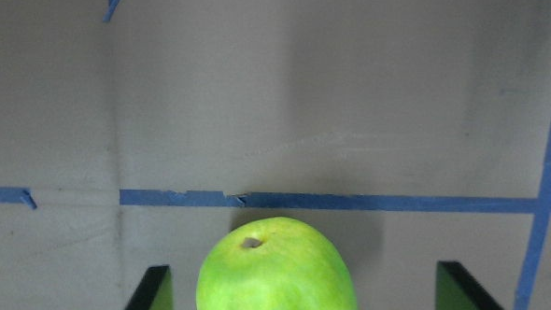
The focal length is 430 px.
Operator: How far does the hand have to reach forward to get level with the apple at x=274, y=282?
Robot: 1.4 inches
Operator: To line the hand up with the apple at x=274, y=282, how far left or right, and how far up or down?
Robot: left: 0.4 inches / down: 0.9 inches
